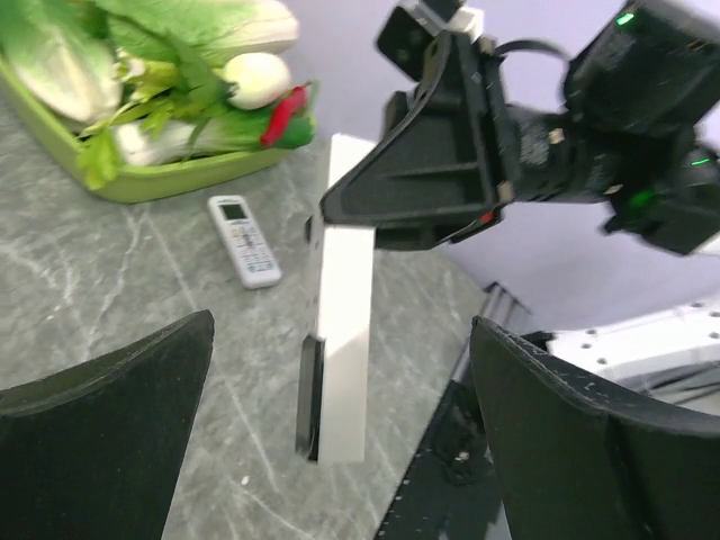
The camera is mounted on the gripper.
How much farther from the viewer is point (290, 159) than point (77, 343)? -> 31.8 centimetres
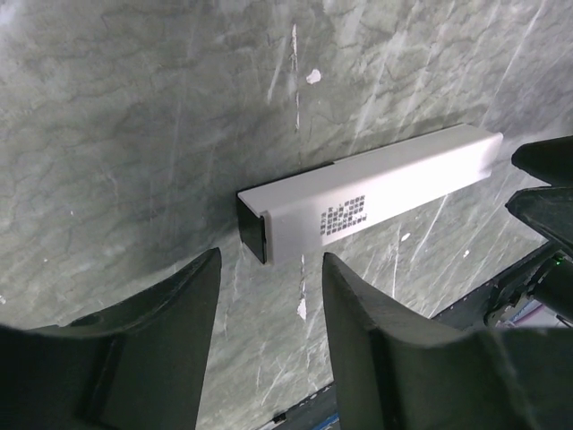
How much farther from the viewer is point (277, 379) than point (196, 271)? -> 13.6 centimetres
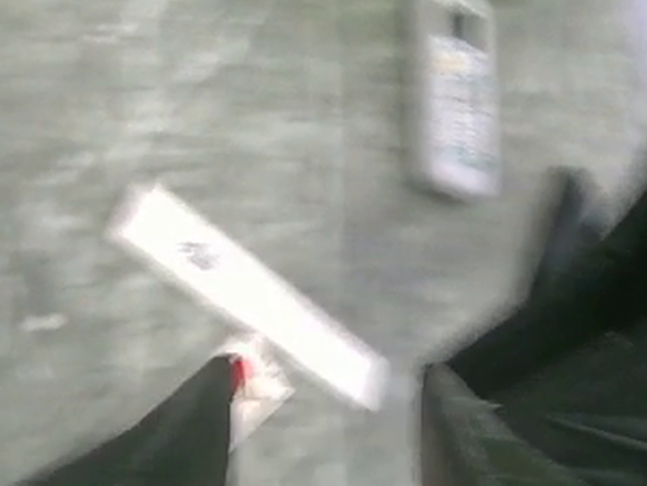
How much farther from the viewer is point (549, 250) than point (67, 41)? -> 19.2 centimetres
